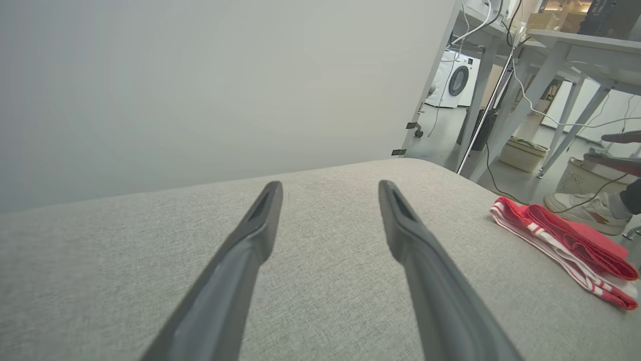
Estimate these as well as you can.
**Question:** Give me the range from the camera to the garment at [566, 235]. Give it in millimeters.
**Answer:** ~320 millimeters

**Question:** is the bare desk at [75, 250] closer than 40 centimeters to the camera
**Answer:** Yes

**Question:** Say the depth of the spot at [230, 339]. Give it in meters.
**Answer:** ~0.059 meters

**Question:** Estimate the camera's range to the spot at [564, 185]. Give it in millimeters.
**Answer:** ~1506 millimeters

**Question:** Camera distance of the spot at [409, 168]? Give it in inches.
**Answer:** ~20.2 inches

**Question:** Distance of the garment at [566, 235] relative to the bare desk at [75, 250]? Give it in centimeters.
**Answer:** ~55.6 centimeters

